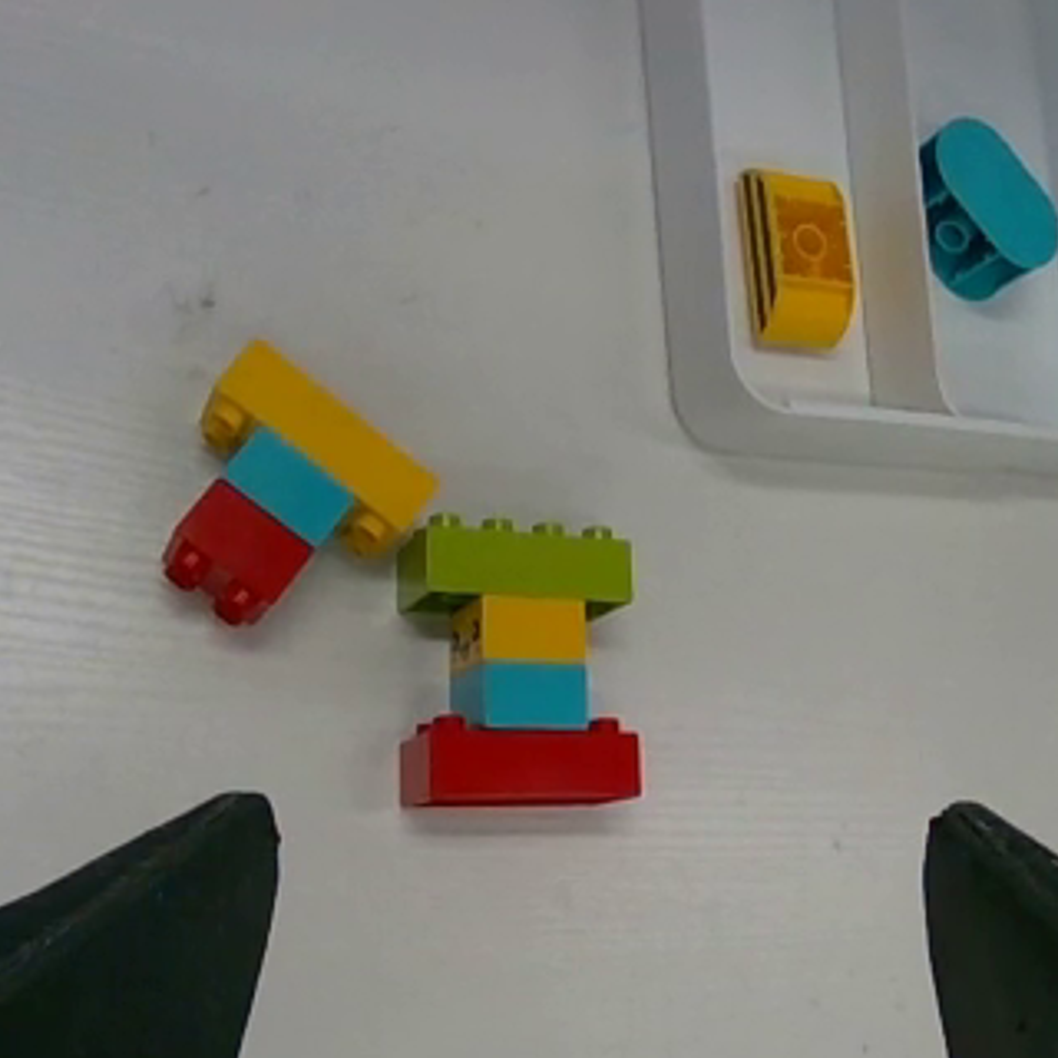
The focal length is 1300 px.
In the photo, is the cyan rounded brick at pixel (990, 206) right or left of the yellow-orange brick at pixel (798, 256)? right
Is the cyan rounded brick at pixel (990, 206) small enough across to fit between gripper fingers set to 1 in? No.
